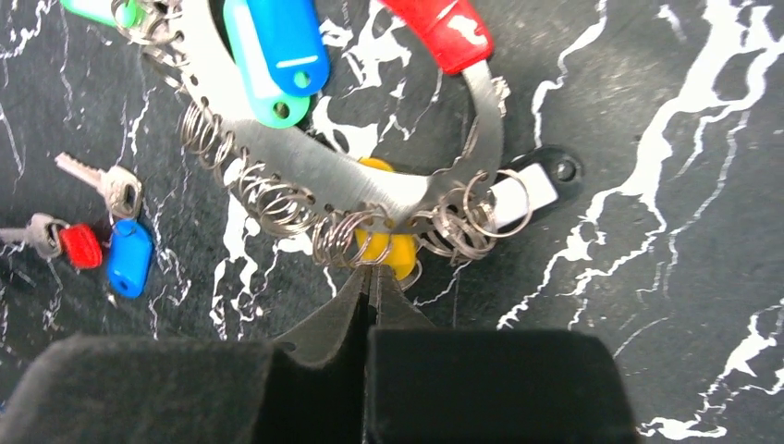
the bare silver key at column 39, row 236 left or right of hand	Left.
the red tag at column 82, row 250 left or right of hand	Left.
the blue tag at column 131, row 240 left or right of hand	Left.
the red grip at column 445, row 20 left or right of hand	Right.
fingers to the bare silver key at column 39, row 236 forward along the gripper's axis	57 millimeters.
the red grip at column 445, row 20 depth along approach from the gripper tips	42 millimeters.
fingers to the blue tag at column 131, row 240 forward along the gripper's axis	39 millimeters.
